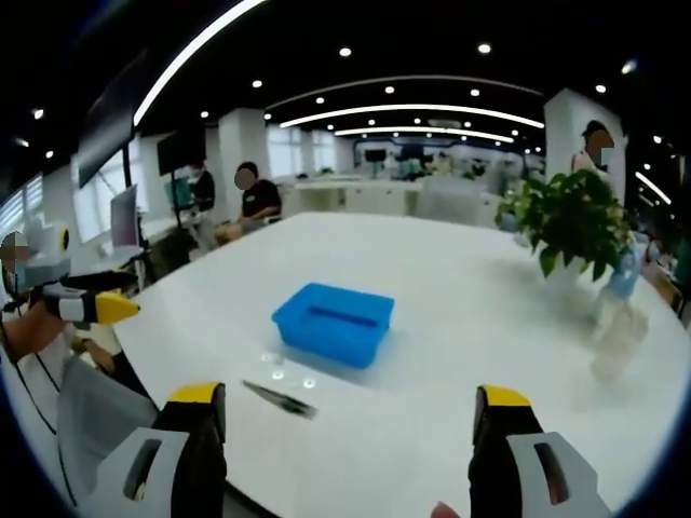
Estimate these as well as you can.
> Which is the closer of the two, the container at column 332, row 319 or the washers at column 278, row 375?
washers
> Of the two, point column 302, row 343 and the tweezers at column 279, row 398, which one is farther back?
point column 302, row 343
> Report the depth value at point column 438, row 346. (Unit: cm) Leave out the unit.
34.7
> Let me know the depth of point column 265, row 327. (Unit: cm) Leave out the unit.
40.8
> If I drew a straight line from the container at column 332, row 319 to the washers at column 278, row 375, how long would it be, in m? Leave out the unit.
0.149
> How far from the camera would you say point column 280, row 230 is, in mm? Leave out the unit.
996
